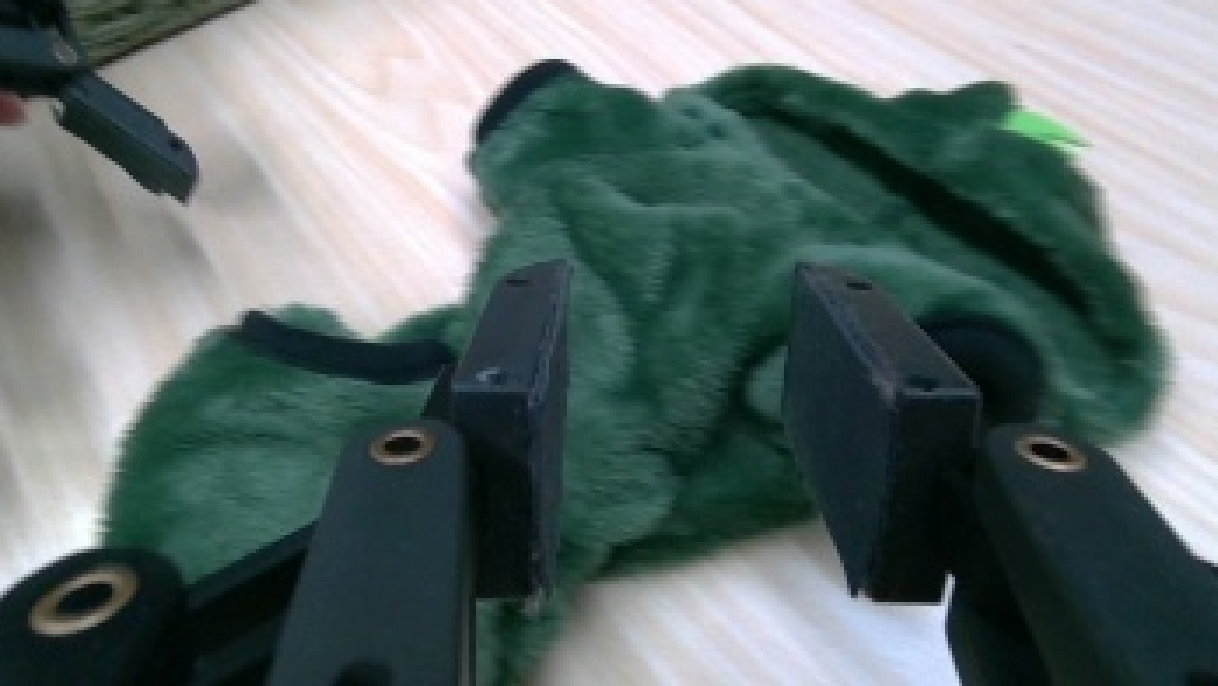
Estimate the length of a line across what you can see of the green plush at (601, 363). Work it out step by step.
Real span ≈ 13.5 cm
Opposite edges: (496, 102), (681, 559)
Apparent span = √((681 - 496)² + (559 - 102)²) = 493 px
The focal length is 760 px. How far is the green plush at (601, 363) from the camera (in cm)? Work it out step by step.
Depth = focal length · real span / apparent span = 760 · 13.5 / 493 = 20.8 cm
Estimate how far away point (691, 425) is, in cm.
16.3
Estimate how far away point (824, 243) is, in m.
0.169
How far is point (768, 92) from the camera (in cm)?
23.4
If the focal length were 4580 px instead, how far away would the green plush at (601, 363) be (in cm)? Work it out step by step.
Depth = focal length · real span / apparent span = 4580 · 13.5 / 493 = 125.4 cm
